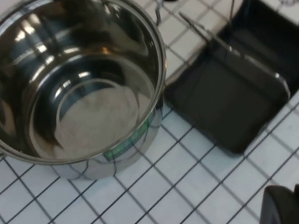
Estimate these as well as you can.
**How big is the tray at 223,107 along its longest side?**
Somewhere around 217 millimetres.

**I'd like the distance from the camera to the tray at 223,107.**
Around 513 millimetres.

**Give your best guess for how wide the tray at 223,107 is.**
152 millimetres or so.

